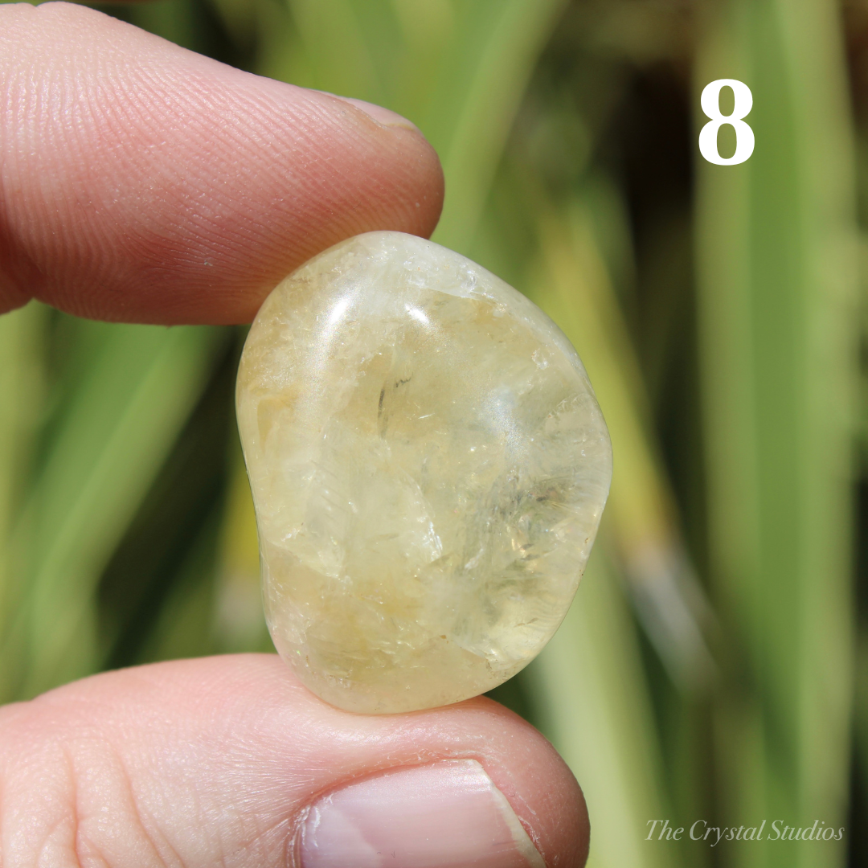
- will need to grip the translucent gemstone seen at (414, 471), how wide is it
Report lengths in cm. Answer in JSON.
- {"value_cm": 2.3}
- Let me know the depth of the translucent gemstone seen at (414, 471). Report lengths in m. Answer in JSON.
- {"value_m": 0.086}
